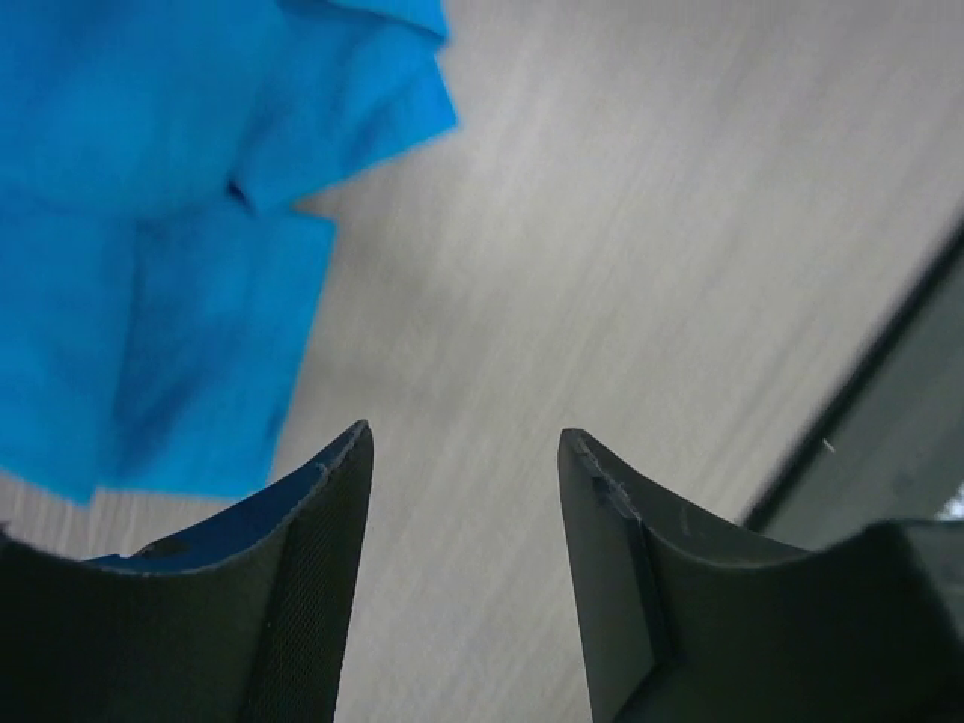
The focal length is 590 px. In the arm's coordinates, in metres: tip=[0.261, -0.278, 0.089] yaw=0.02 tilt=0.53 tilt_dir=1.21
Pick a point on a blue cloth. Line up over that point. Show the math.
Blue cloth: at (169, 127)
Going straight down, the gripper lands at: (428, 338)
Offset right in the image: about -0.068 m
Offset up in the image: about 0.073 m
Image right, in the arm's axes = (cos(yaw), sin(yaw)) = (cos(0.02), sin(0.02)) = (1.000, 0.020)
Image up, in the arm's axes = (-sin(yaw), cos(yaw)) = (-0.020, 1.000)
Move = offset right * image right + offset up * image up = -0.068 * (1.000, 0.020) + 0.073 * (-0.020, 1.000) = (-0.069, 0.072) m
Goal = tip + move = (0.261, -0.278) + (-0.069, 0.072) = (0.192, -0.206) m
Distance to move = sqrt((-0.069)^2 + 0.072^2) = 0.100 m
Already lined up (within 0.02 m)? 0.100 >= 0.02, so no
